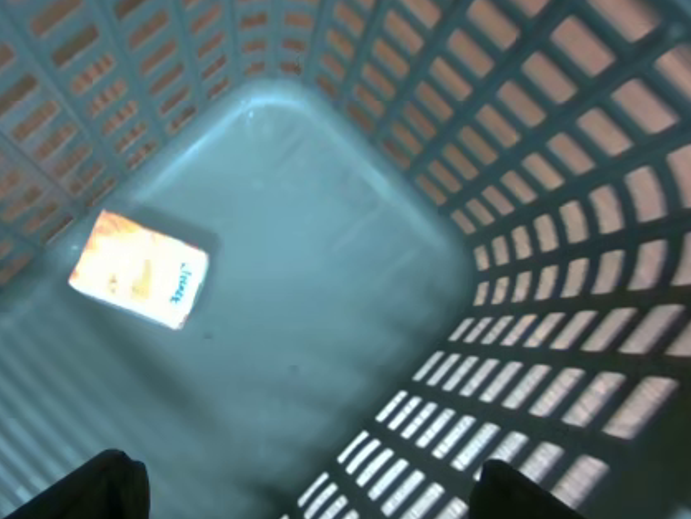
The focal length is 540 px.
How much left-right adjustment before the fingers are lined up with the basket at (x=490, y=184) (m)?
0.110 m to the right
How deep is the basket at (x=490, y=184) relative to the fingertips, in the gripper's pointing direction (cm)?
24.6 cm
